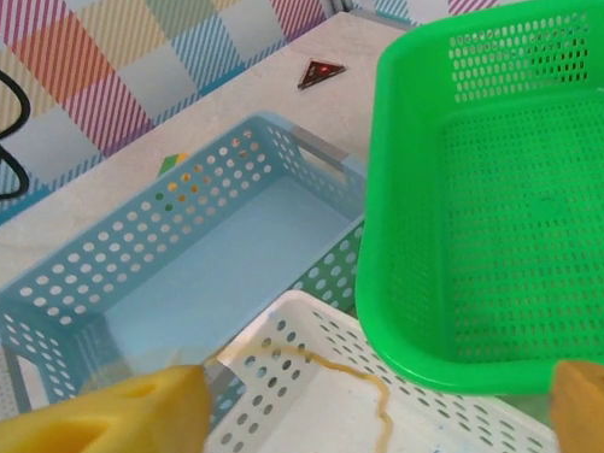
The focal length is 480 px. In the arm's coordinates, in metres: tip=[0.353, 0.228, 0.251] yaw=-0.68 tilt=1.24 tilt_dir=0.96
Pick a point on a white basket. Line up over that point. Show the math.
White basket: at (298, 434)
Where the gripper would land: below the picture
Offset right in the picture ≈ -0.107 m
Offset up in the picture ≈ 0.080 m
Picture right, in the arm's axes = (cos(yaw), sin(yaw)) = (cos(-0.68), sin(-0.68)) = (0.778, -0.629)
Picture up, in the arm's axes = (-sin(yaw), cos(yaw)) = (0.629, 0.778)
Move = offset right × picture right + offset up × picture up = -0.107 × (0.778, -0.629) + 0.080 × (0.629, 0.778) = (-0.033, 0.130) m
Target = tip + move = (0.353, 0.228) + (-0.033, 0.130) = (0.320, 0.358) m
Length of the move = √((-0.033)² + 0.130²) = 0.134 m
Lined up already (within 0.02 m)? 0.134 ≥ 0.02, so no
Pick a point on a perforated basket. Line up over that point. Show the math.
Perforated basket: at (566, 186)
Where the gripper would land: below the picture
Offset right in the picture ≈ 0.123 m
Offset up in the picture ≈ 0.266 m
Picture right, in the arm's axes = (cos(yaw), sin(yaw)) = (cos(-0.68), sin(-0.68)) = (0.778, -0.629)
Picture up, in the arm's axes = (-sin(yaw), cos(yaw)) = (0.629, 0.778)
Move = offset right × picture right + offset up × picture up = 0.123 × (0.778, -0.629) + 0.266 × (0.629, 0.778) = (0.263, 0.130) m
Target = tip + move = (0.353, 0.228) + (0.263, 0.130) = (0.616, 0.358) m
Length of the move = √(0.263² + 0.130²) = 0.293 m
Lined up already (within 0.02 m)? 0.293 ≥ 0.02, so no
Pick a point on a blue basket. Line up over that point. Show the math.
Blue basket: at (247, 222)
Where the gripper would land: below the picture
Offset right in the picture ≈ -0.185 m
Offset up in the picture ≈ 0.297 m
Picture right, in the arm's axes = (cos(yaw), sin(yaw)) = (cos(-0.68), sin(-0.68)) = (0.778, -0.629)
Picture up, in the arm's axes = (-sin(yaw), cos(yaw)) = (0.629, 0.778)
Move = offset right × picture right + offset up × picture up = -0.185 × (0.778, -0.629) + 0.297 × (0.629, 0.778) = (0.043, 0.347) m
Target = tip + move = (0.353, 0.228) + (0.043, 0.347) = (0.396, 0.575) m
Length of the move = √(0.043² + 0.347²) = 0.350 m
Lined up already (within 0.02 m)? 0.350 ≥ 0.02, so no
